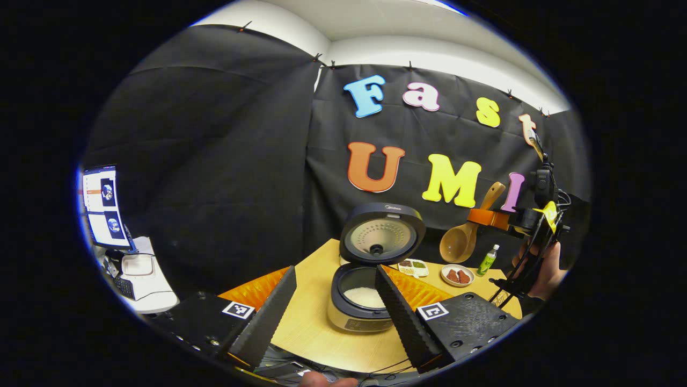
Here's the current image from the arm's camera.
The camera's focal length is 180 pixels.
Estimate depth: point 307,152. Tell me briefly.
The camera sees point 307,152 at a depth of 0.992 m.

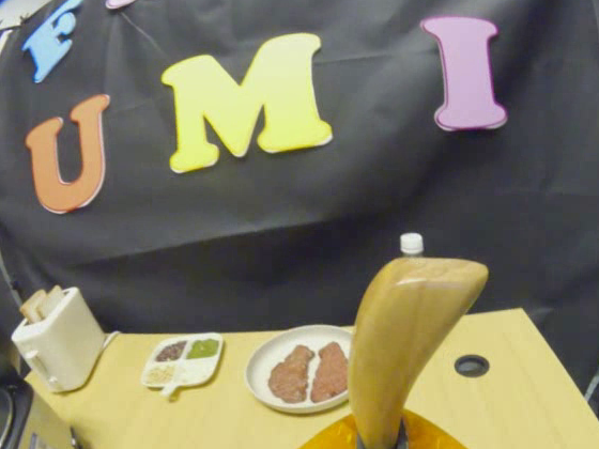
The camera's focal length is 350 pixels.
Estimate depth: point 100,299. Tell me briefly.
The camera sees point 100,299 at a depth of 0.799 m.

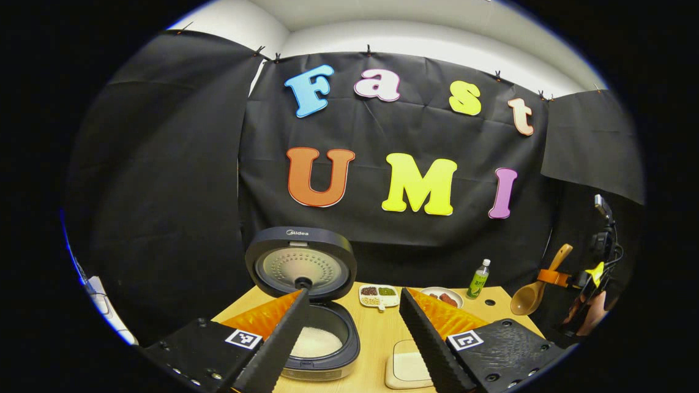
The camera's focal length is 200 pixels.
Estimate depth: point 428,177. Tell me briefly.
The camera sees point 428,177 at a depth of 0.818 m.

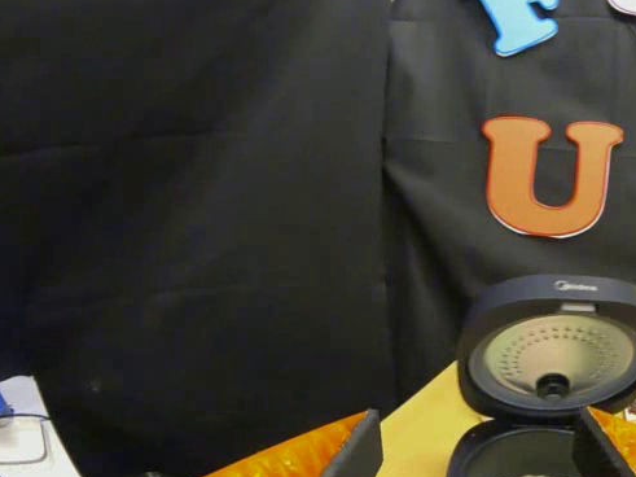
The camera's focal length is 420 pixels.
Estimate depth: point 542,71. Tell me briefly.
The camera sees point 542,71 at a depth of 0.772 m.

